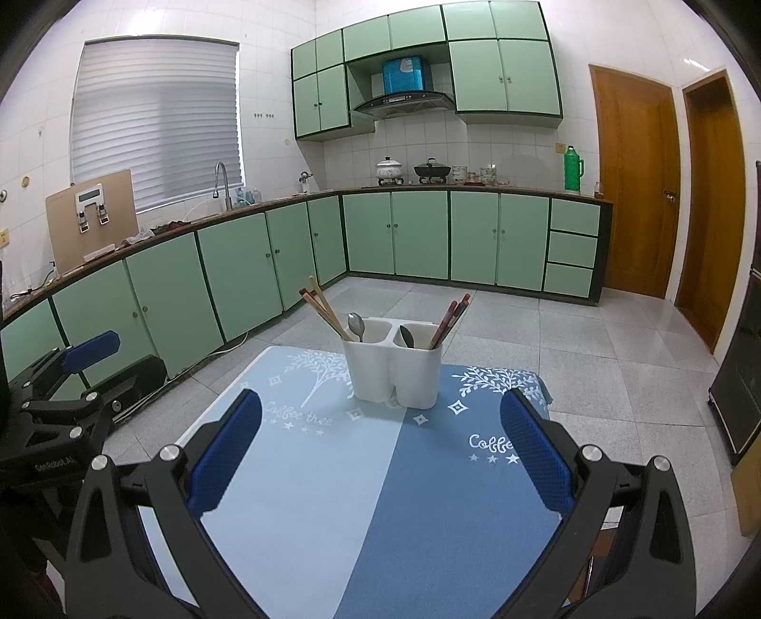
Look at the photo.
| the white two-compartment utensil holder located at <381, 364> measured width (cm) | 14.3 |
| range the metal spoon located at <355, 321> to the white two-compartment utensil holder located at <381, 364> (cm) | 8.5 |
